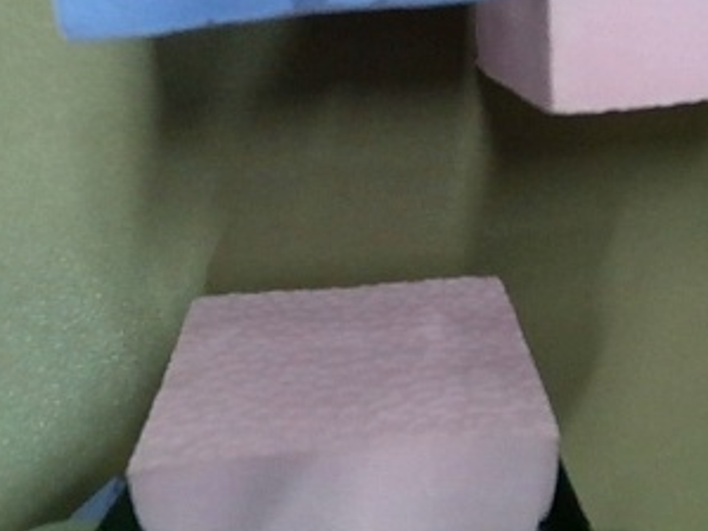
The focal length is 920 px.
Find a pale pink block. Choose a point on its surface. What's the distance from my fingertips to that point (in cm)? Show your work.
Where the fingertips would meet: at (357, 509), depth ~ 16.4 cm
Pale pink block: at (342, 472), depth ~ 12.3 cm
Ahead = object depth - fingertip depth = 12.3 - 16.4 = -4.1 cm
Right of the fingertips ~ 0.1 cm
Down from the fingertips ~ -2.0 cm
Straight-line distance = sqrt(ahead**2 + right**2 + down**2) = sqrt((-4.1)**2 + 0.1**2 + (-2.0)**2) = 4.6 cm
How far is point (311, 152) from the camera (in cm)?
17.8
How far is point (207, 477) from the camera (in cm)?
12.2
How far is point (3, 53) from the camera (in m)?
0.168
